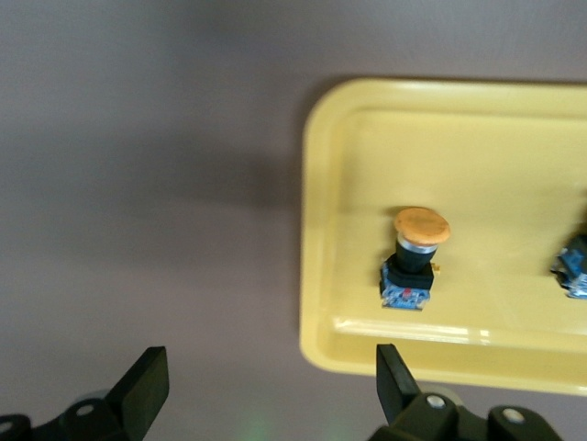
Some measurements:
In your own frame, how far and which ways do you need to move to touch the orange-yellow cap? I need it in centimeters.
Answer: right: 10.1, up: 4.8 and forward: 9.1
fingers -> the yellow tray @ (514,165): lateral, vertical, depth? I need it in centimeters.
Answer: right: 16.1, up: 8.8 and forward: 8.5
